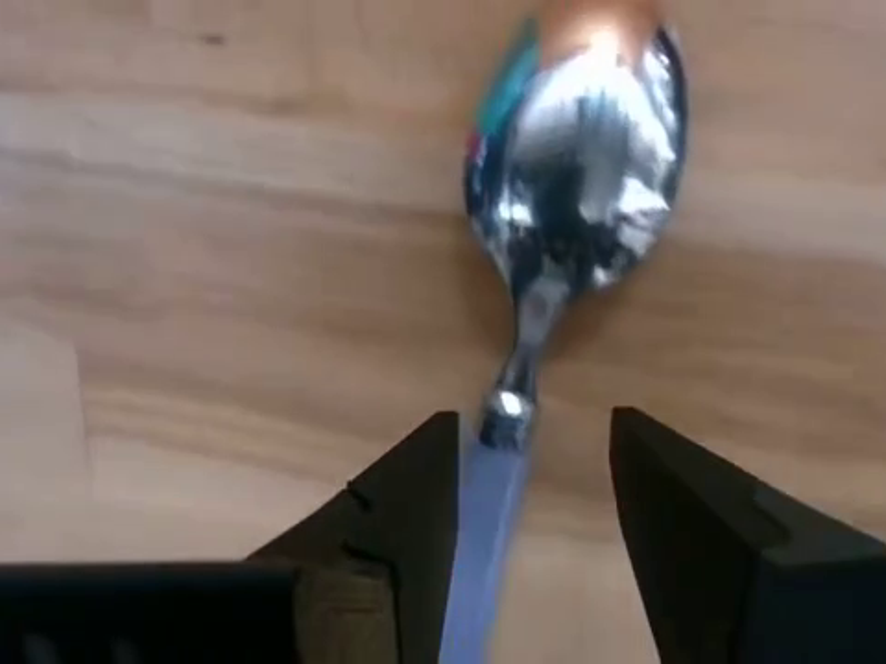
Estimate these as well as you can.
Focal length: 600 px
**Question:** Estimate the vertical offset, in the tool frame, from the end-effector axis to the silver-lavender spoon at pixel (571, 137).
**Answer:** The up/down move of the end effector in its own frame that lines it up with the silver-lavender spoon at pixel (571, 137) is 5.1 centimetres up.

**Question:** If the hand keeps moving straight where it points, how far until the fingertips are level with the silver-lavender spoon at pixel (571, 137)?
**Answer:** Counting only the direction the gripper points, the silver-lavender spoon at pixel (571, 137) is ahead of the jaw tips by 0.7 centimetres.

